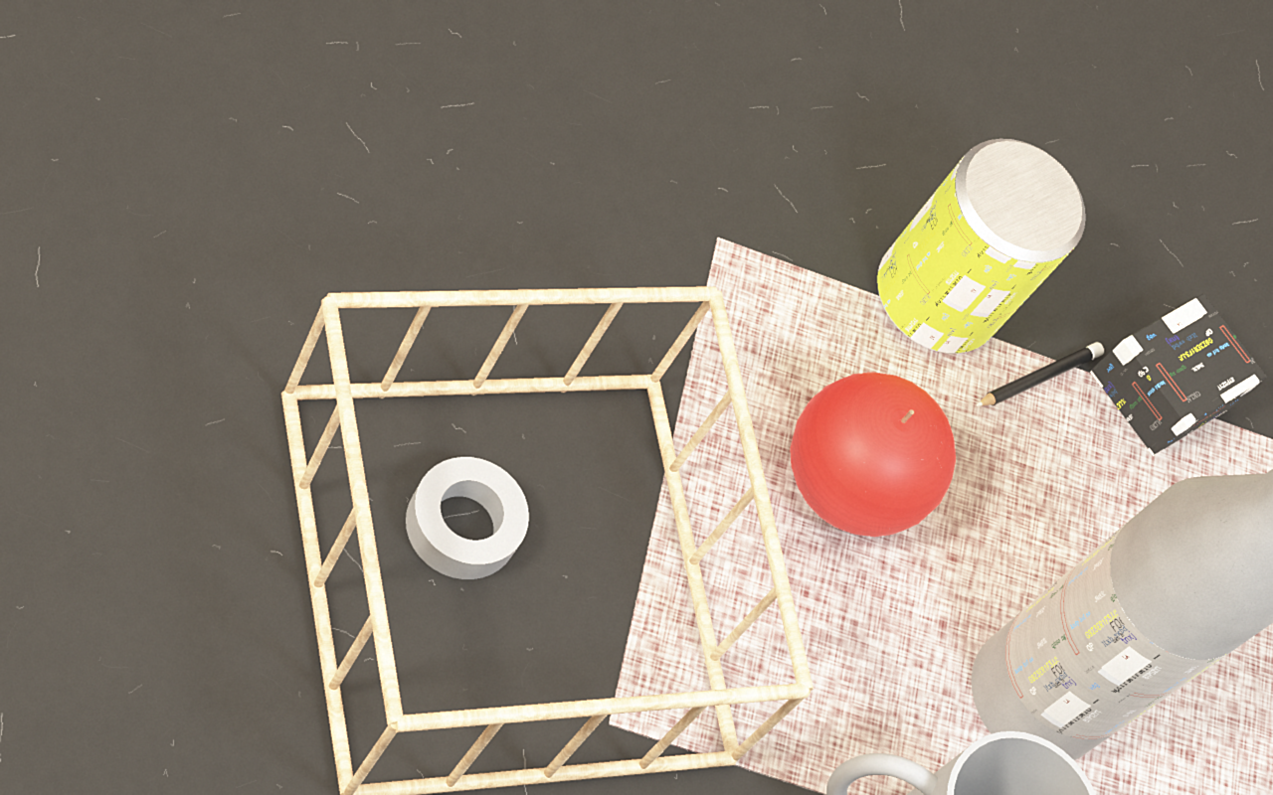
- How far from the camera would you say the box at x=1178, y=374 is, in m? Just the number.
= 1.35
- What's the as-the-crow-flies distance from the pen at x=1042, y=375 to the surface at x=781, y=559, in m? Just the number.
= 0.28
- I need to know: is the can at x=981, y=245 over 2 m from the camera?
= No
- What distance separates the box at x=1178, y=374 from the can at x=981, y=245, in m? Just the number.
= 0.16
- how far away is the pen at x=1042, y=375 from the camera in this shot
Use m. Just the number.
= 1.36
